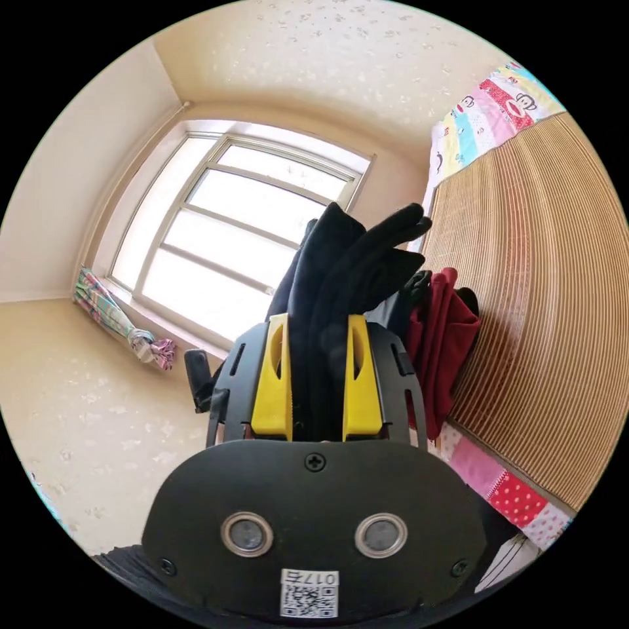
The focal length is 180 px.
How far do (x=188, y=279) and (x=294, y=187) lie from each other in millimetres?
1420

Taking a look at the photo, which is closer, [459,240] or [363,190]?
[459,240]

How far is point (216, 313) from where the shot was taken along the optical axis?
1619mm

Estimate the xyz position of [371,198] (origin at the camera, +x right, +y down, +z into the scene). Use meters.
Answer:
(0.501, -1.102, 1.399)

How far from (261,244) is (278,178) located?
763 millimetres

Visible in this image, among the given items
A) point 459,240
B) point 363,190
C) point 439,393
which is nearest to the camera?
point 439,393

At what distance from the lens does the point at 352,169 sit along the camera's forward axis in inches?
60.08

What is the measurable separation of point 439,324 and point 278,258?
5.040ft

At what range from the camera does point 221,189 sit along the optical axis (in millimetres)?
1514

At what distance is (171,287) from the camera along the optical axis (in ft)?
5.099

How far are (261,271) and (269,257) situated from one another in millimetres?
148

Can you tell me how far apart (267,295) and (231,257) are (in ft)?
1.746

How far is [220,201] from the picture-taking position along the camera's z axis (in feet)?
5.011

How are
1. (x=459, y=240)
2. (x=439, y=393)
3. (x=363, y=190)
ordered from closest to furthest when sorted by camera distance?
1. (x=439, y=393)
2. (x=459, y=240)
3. (x=363, y=190)

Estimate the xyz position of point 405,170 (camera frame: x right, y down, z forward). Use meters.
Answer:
(0.914, -1.539, 1.359)

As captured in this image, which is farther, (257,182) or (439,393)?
(257,182)

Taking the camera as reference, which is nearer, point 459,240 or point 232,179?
point 459,240

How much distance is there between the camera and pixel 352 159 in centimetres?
141.0

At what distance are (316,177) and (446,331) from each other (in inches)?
78.27

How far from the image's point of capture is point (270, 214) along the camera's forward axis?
62.52 inches

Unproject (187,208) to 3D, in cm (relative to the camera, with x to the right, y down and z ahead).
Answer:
(-139.1, -121.8, 147.7)

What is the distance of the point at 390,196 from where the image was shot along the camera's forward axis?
1.389m

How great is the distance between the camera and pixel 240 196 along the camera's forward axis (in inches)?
60.74
